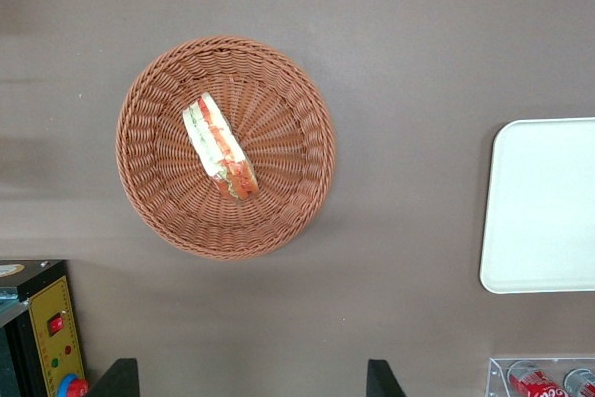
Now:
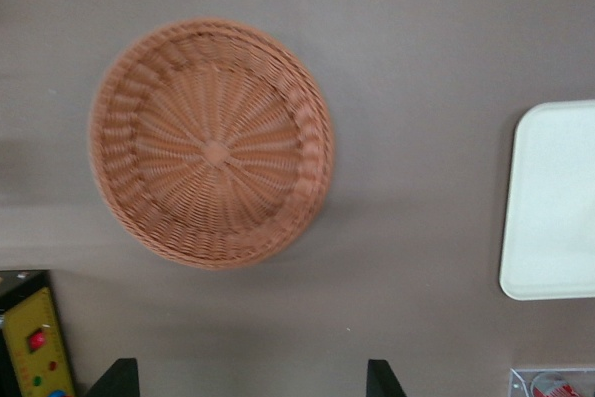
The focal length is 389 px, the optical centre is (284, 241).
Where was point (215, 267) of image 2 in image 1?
[226, 258]
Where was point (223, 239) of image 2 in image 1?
[232, 233]
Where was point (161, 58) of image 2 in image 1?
[183, 69]
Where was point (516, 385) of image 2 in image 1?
[494, 372]
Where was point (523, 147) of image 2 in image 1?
[501, 157]
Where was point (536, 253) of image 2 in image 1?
[512, 251]
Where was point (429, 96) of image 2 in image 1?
[419, 110]
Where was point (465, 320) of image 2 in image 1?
[449, 312]
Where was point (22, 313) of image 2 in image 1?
[44, 298]
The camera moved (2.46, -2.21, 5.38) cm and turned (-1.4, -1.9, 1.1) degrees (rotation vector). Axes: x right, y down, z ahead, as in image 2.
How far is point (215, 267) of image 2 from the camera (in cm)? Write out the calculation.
In image 1: (226, 258)
Lens distortion: small
Corrected for the turn = (226, 258) rotated by (1.4, 1.9, -1.1) degrees = (239, 249)
Parallax in x = 239 − 215 = 24 px
Pixels from centre = 239 − 284 = -45 px
Depth = (focal length × move right − pixels from centre × move ahead) ÷ parallax = (389 × 2.46 − (-45) × 5.38) ÷ 24 = (956.94 − (-242.1)) ÷ 24 = 1199.04 ÷ 24 = 50.0 cm
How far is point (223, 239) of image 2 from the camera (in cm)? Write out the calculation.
In image 1: (232, 233)
Lens distortion: small
Corrected for the turn = (232, 233) rotated by (1.4, 1.9, -1.1) degrees = (245, 224)
Parallax in x = 245 − 223 = 22 px
Pixels from centre = 245 − 284 = -39 px
Depth = (focal length × move right − pixels from centre × move ahead) ÷ parallax = (389 × 2.46 − (-39) × 5.38) ÷ 22 = (956.94 − (-209.82)) ÷ 22 = 1166.76 ÷ 22 = 53.0 cm
